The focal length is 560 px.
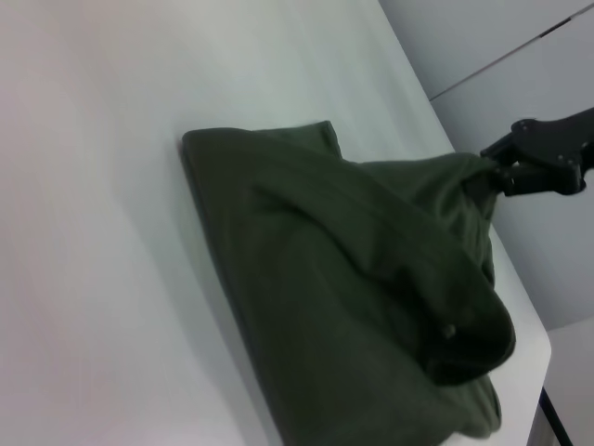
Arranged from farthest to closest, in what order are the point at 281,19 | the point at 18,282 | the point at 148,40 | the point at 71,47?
1. the point at 281,19
2. the point at 148,40
3. the point at 71,47
4. the point at 18,282

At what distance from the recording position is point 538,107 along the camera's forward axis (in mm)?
771

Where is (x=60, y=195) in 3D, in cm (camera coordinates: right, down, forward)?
(-10.6, -1.4, 26.2)

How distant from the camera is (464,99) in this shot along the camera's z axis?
81.4 cm

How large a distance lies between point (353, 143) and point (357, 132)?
0.03 meters

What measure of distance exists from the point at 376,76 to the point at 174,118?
38.5 centimetres

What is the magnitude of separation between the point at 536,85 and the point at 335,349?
1.912ft

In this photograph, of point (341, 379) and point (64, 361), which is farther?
point (341, 379)

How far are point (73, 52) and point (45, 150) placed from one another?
0.234 ft

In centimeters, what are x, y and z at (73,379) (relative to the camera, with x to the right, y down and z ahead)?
(-8.8, 6.2, 23.0)

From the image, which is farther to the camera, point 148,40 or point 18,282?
point 148,40

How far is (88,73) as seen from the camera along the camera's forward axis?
309mm

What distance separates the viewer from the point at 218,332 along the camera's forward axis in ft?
0.99

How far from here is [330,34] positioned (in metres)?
0.62

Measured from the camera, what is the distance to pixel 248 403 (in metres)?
0.30

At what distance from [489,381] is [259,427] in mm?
321

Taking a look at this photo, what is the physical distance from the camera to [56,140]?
0.897ft

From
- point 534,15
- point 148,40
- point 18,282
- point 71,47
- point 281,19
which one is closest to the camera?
point 18,282

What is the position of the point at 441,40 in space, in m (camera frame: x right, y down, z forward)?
(0.214, -0.265, 0.811)

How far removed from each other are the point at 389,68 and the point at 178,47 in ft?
1.33

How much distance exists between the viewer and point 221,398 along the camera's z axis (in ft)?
0.94

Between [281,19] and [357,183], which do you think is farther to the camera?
[281,19]

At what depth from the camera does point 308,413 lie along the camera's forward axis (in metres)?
0.32
